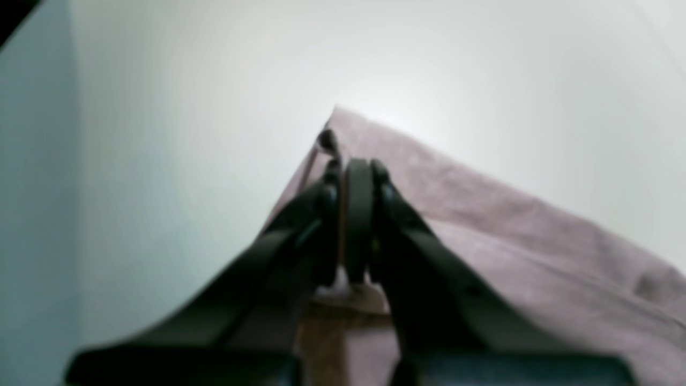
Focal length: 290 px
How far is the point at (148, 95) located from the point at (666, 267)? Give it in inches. It's about 12.2 in.
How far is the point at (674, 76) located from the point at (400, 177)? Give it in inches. It's about 10.5 in.
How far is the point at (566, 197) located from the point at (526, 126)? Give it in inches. It's about 2.0 in.
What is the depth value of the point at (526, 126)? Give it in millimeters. 188 mm, roughly.
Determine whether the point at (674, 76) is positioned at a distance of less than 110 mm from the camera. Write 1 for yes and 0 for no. 0
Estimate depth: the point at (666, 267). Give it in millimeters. The depth is 169 mm.
